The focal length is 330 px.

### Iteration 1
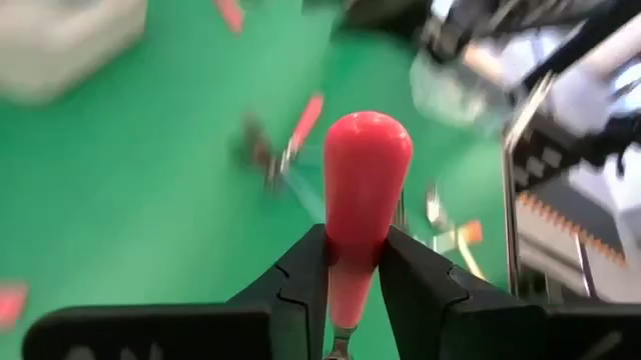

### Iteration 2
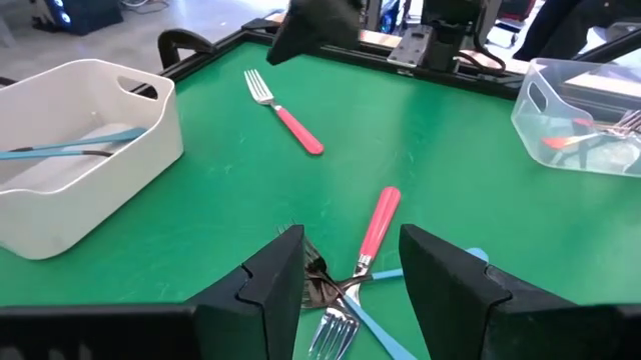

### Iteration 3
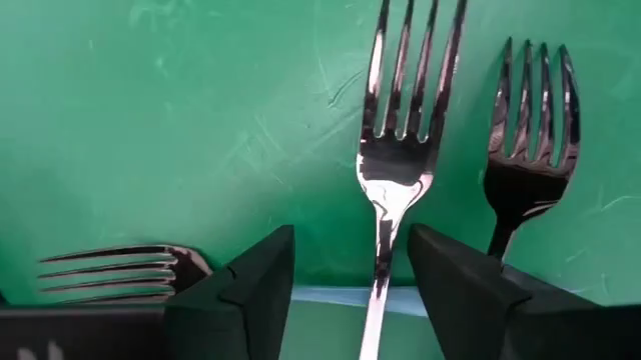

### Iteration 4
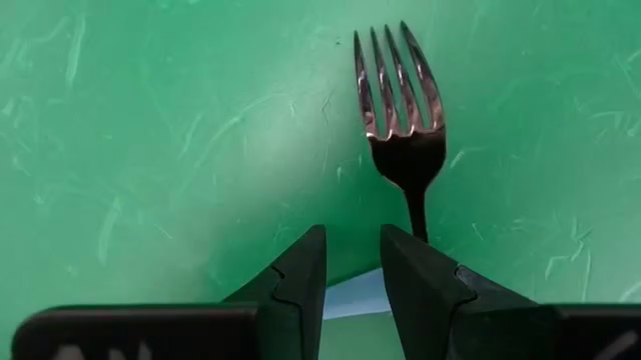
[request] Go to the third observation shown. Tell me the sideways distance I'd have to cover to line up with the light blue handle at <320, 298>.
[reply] The left/right displacement of the light blue handle at <320, 298> relative to the tool tip is 0.011 m left.
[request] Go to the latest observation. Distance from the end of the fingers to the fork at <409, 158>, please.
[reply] From the end effector fingertips to the fork at <409, 158> it is 0.033 m.
